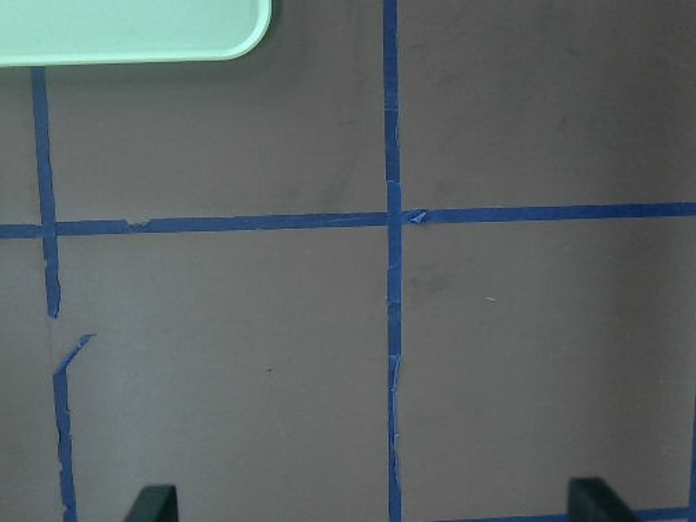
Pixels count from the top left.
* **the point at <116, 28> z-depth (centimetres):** 42.7
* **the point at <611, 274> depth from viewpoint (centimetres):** 48.3
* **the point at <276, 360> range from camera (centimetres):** 46.6
